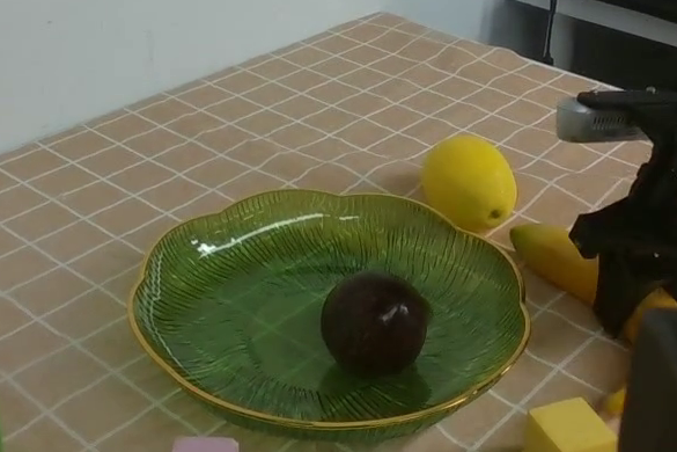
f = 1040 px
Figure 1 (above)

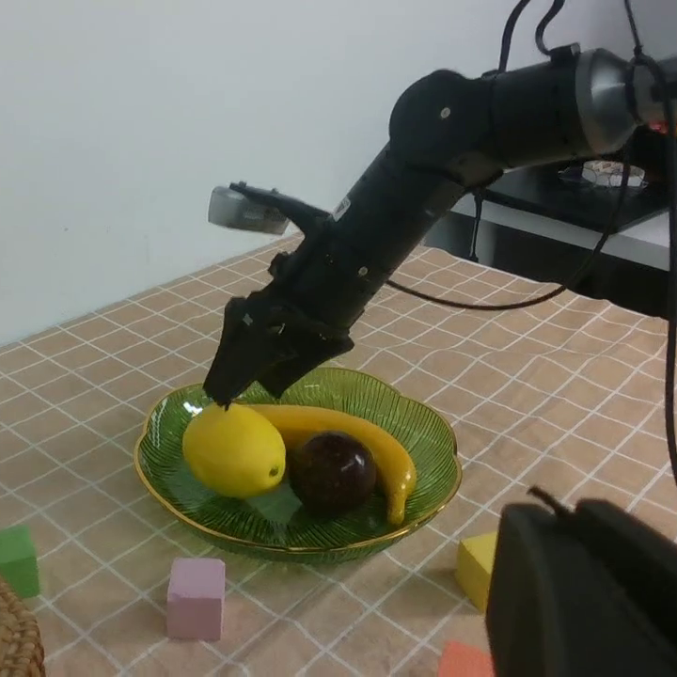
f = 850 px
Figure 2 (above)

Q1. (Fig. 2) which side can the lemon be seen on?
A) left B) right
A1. A) left

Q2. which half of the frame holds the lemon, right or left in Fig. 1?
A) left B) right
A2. B) right

